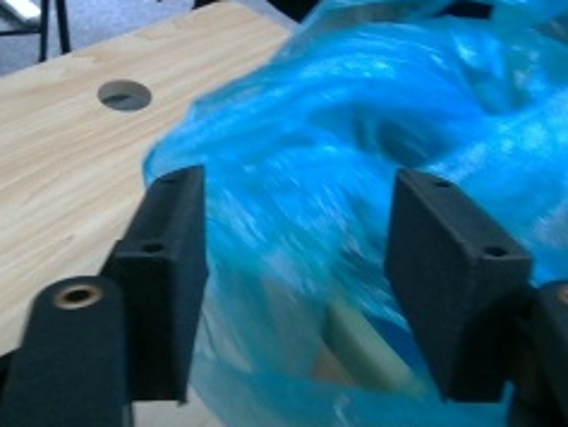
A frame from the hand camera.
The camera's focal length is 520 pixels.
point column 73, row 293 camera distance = 6.8 centimeters.
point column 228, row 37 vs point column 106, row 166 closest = Point column 106, row 166.
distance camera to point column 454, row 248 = 7.9 centimeters.
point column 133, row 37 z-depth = 54.4 centimeters.
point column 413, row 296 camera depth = 9.3 centimeters.
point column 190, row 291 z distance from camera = 8.4 centimeters.
